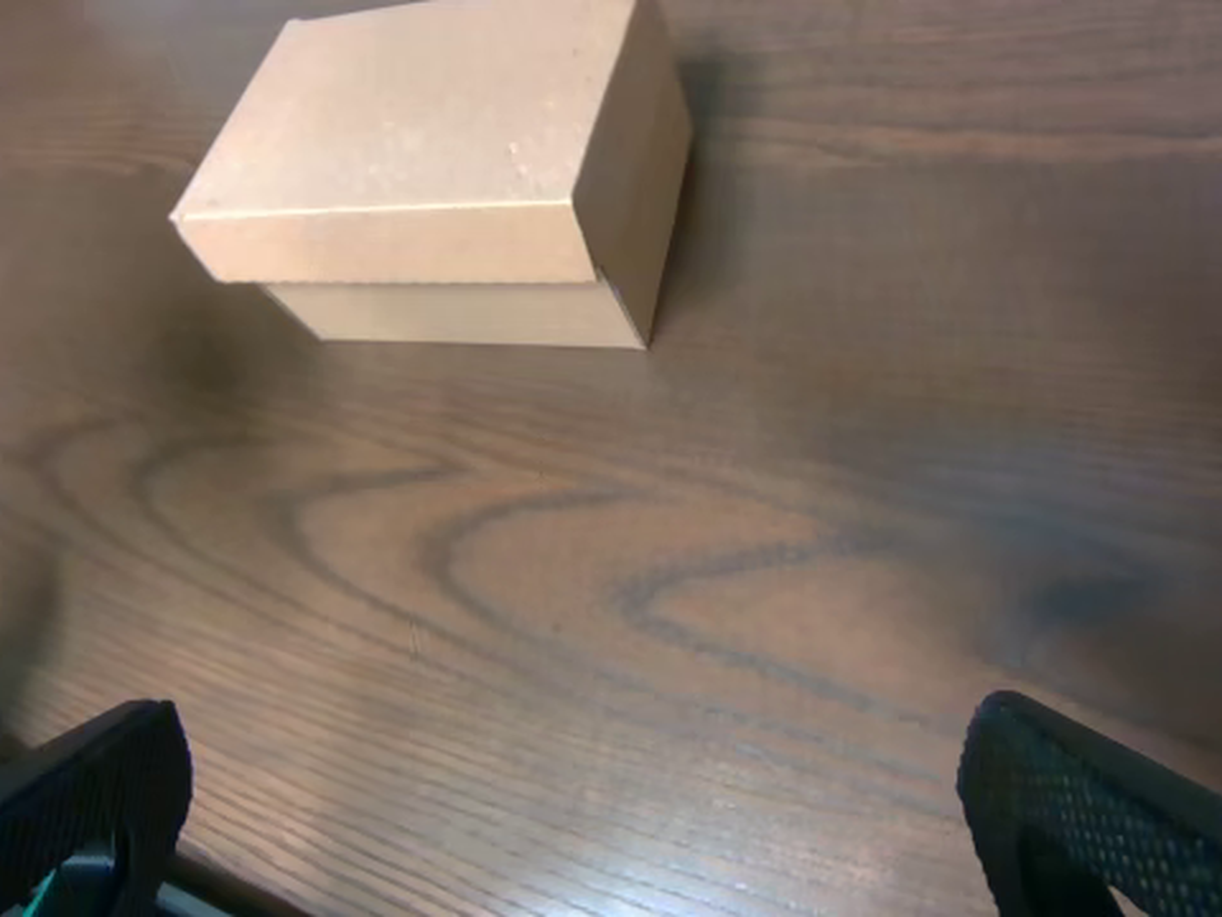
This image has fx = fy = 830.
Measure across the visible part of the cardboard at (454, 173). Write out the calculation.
True size ≈ 22.5 cm
Opposite edges: (197, 173), (681, 173)
Size in pixels = 681 - 197 = 484 px
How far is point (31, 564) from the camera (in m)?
0.474
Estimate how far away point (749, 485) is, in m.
0.348
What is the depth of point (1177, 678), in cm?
27.2
